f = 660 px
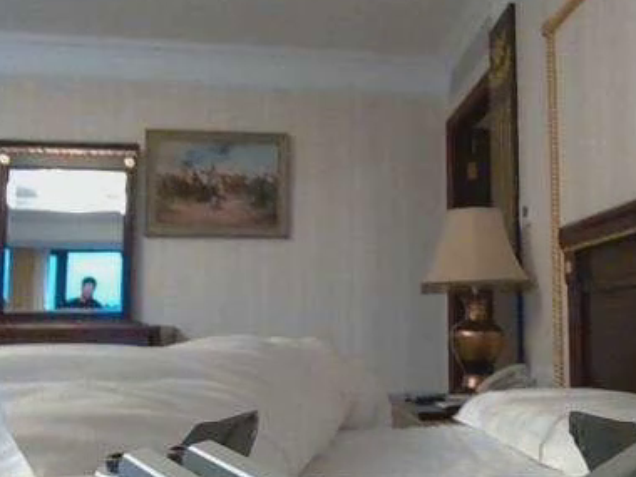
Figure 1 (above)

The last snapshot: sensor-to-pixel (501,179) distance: 9.2 feet
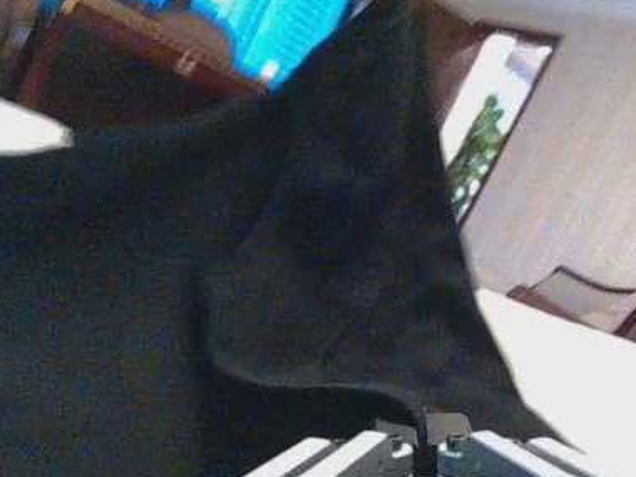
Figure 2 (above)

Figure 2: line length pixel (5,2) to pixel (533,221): 10.1 feet
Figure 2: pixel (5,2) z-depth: 9.3 feet
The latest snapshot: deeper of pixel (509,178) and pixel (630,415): pixel (509,178)
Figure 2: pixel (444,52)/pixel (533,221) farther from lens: pixel (444,52)
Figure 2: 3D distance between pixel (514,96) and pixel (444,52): 2.1 feet
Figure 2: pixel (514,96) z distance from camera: 15.2 feet
